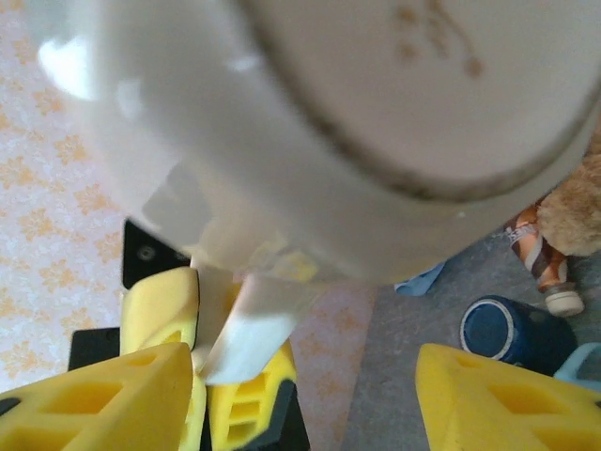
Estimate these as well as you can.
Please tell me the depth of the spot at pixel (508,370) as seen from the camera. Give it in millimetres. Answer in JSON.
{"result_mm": 74}
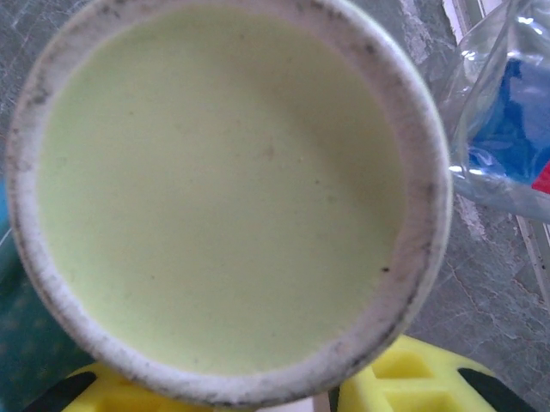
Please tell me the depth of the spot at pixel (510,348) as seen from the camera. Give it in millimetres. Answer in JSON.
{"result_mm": 147}
